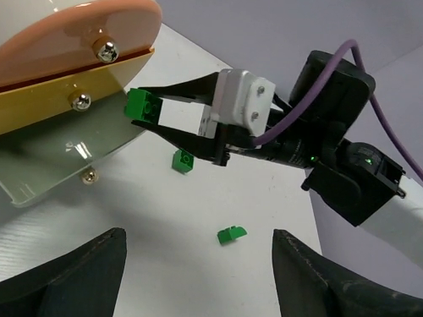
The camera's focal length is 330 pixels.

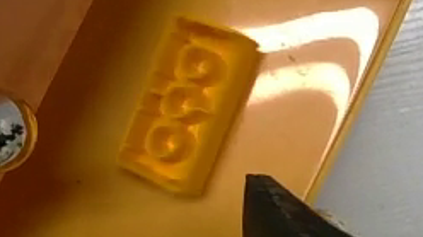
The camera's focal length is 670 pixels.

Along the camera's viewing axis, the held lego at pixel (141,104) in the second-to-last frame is 36 cm out.
